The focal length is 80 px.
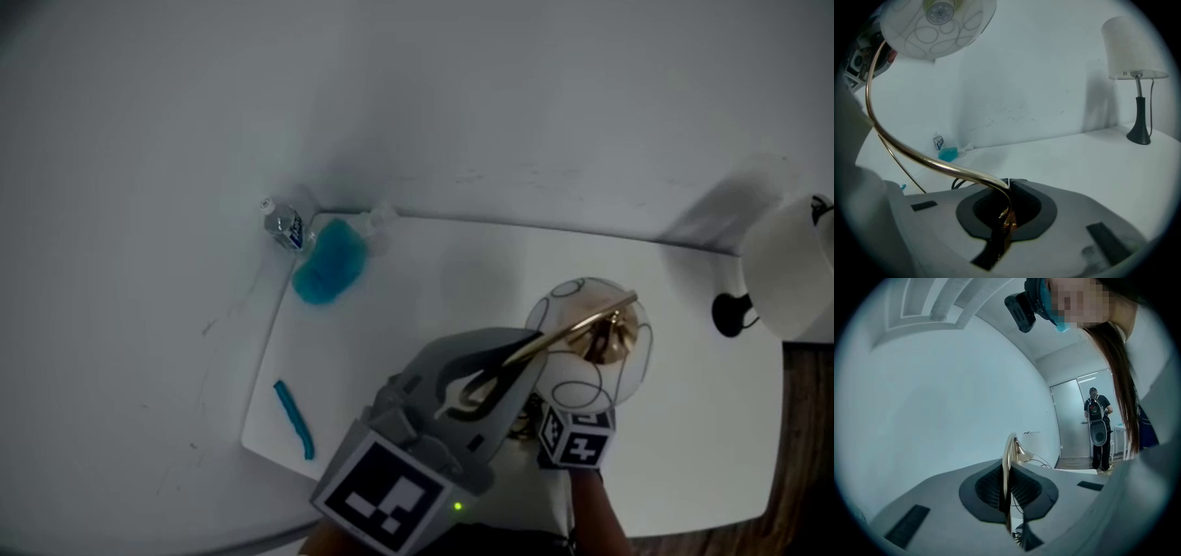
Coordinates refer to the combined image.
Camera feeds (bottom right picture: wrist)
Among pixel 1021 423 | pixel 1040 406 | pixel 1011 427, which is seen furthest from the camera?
pixel 1040 406

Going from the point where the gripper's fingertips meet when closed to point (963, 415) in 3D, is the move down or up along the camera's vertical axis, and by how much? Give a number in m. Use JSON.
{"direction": "up", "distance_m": 0.057}

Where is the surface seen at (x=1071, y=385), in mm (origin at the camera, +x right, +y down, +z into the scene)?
(1913, -937, 2008)

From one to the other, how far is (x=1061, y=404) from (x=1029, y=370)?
5.201ft

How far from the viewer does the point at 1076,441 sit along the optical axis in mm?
1918

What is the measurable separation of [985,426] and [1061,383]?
2.727 m

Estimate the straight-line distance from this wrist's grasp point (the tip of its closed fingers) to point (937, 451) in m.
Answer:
0.357

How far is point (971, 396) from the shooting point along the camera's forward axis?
444 mm

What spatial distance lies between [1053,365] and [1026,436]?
2.842 meters

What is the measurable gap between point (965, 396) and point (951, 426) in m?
0.174

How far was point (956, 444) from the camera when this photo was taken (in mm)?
340

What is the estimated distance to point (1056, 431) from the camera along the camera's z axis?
2.186 meters

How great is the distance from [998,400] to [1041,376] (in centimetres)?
203.9

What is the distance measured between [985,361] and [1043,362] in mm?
2755

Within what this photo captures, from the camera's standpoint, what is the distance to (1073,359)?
1.790m

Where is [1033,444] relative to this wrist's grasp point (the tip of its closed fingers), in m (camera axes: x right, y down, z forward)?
(0.154, 0.114, 0.369)

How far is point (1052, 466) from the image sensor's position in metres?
1.495

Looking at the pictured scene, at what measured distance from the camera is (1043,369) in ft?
7.962

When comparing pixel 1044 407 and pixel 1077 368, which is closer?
pixel 1044 407

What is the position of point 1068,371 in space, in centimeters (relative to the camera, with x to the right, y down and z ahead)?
(184.3, -137.2, 194.9)

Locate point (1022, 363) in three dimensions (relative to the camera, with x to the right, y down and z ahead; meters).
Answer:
(0.247, -0.858, 1.179)

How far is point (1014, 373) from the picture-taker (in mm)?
885

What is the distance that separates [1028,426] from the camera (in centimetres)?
88.9

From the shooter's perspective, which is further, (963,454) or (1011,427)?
(1011,427)

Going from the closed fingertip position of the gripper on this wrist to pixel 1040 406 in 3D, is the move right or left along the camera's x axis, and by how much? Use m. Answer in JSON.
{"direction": "right", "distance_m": 0.573}

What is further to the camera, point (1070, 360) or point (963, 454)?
point (1070, 360)

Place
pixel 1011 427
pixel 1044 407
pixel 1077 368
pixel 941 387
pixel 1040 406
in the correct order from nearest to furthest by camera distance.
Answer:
pixel 941 387 → pixel 1011 427 → pixel 1040 406 → pixel 1044 407 → pixel 1077 368
